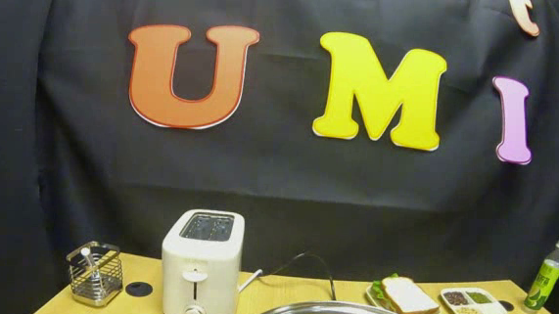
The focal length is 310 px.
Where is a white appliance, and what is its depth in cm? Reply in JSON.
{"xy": [205, 236], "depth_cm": 49.8}
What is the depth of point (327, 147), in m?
0.699
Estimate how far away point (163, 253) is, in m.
0.458
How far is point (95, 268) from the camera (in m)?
0.466
